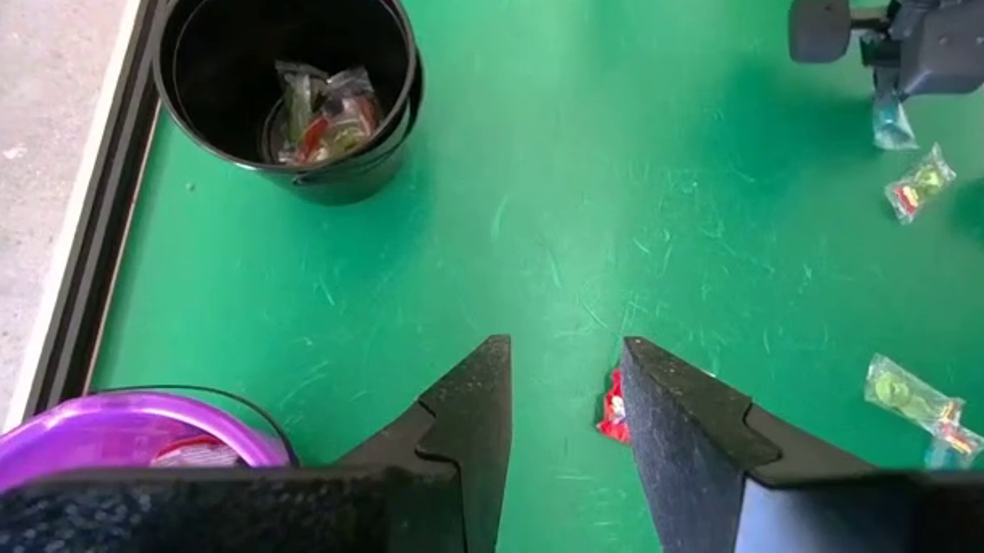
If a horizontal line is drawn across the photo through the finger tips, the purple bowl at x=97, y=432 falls below it.
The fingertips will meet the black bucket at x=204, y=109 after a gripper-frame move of 0.212m left, 0.037m up and 0.245m forward.
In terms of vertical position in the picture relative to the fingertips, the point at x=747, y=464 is further down.
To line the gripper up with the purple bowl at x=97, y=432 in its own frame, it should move 0.220m left and 0.109m down.
